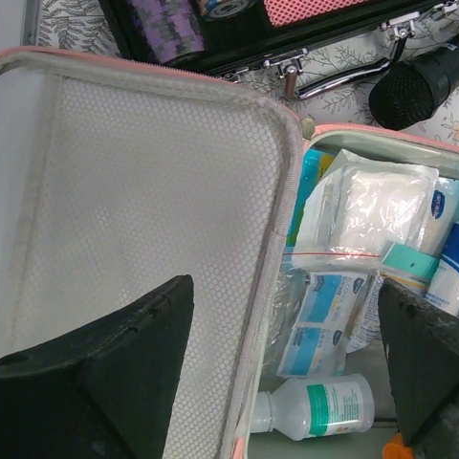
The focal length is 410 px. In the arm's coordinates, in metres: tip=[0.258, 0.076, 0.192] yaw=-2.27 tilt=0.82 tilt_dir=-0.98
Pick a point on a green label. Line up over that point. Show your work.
Green label: pixel (322, 406)
Spot straight below the gripper: (238, 250)
Error right in the image: about 0.069 m
Error up in the image: about -0.126 m
Image right, in the arm's axes = (cos(yaw), sin(yaw)) = (cos(-2.27), sin(-2.27)) = (-0.644, -0.765)
Image up, in the arm's axes = (-sin(yaw), cos(yaw)) = (0.765, -0.644)
Move = error right * image right + error up * image up = 0.069 * (-0.644, -0.765) + (-0.126) * (0.765, -0.644) = (-0.141, 0.028) m
Goal = tip + move = (0.258, 0.076) + (-0.141, 0.028) = (0.117, 0.104) m
Length of the move = sqrt((-0.141)^2 + 0.028^2) = 0.144 m
Lined up already (within 0.02 m)? 0.144 >= 0.02, so no
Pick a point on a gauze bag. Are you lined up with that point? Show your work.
Gauze bag: pixel (369, 205)
Spot straight below the gripper: (238, 250)
Error right in the image: about 0.107 m
Error up in the image: about 0.026 m
Image right, in the arm's axes = (cos(yaw), sin(yaw)) = (cos(-2.27), sin(-2.27)) = (-0.644, -0.765)
Image up, in the arm's axes = (-sin(yaw), cos(yaw)) = (0.765, -0.644)
Move = error right * image right + error up * image up = 0.107 * (-0.644, -0.765) + 0.026 * (0.765, -0.644) = (-0.049, -0.099) m
Goal = tip + move = (0.258, 0.076) + (-0.049, -0.099) = (0.209, -0.023) m
Length of the move = sqrt((-0.049)^2 + (-0.099)^2) = 0.110 m
Lined up (within 0.02 m)? 0.110 >= 0.02, so no
